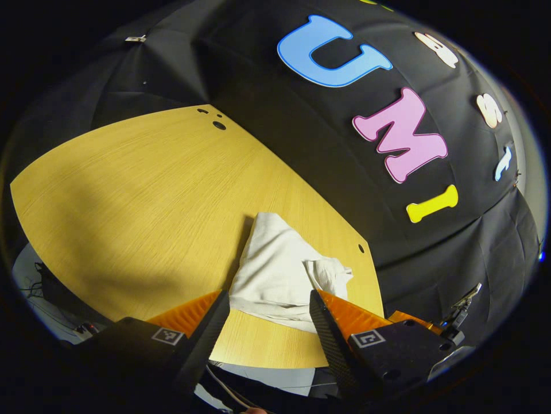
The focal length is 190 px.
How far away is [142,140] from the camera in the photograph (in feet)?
0.98

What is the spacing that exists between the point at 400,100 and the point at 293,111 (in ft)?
1.19

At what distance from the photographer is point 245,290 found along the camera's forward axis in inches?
8.82

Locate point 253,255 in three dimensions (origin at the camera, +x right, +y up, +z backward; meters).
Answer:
(-0.033, -0.084, -0.274)

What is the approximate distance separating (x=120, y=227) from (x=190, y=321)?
20.4 centimetres

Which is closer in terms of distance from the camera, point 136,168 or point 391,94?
point 136,168

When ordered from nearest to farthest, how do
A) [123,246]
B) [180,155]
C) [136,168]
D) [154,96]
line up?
[123,246] < [136,168] < [180,155] < [154,96]

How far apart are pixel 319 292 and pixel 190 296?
0.18 meters

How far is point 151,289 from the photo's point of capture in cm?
17.3

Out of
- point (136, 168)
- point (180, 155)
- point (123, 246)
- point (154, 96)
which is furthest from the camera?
point (154, 96)

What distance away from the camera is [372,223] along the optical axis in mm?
735

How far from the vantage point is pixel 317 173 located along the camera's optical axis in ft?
2.26

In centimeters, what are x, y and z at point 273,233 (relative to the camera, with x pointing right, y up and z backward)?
(-0.3, -5.0, -30.9)

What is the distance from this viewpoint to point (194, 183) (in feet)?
1.12

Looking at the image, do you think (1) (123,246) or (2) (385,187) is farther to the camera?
(2) (385,187)

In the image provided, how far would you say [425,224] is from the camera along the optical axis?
0.60 metres

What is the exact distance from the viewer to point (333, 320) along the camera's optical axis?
86 millimetres

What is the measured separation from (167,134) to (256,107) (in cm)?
34.7

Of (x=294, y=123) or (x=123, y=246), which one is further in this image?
(x=294, y=123)

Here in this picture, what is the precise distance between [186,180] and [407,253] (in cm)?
95.3

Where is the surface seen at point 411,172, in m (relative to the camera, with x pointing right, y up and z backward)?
(0.506, 0.148, -0.535)

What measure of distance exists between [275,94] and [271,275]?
0.59 meters

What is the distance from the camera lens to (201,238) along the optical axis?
10.99 inches
